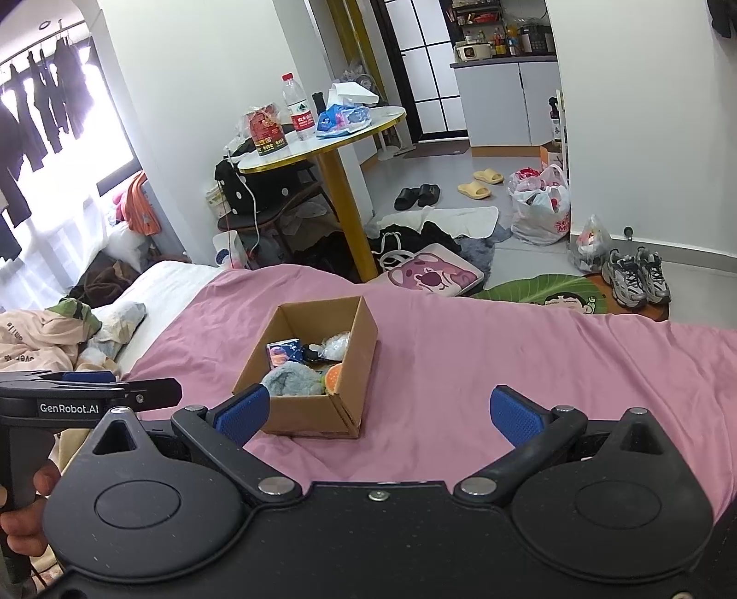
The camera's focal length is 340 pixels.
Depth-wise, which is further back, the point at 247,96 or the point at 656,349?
point at 247,96
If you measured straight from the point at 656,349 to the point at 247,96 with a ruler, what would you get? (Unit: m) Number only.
1.838
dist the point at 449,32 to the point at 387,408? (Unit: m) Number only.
2.975
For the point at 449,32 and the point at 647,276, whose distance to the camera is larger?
point at 449,32
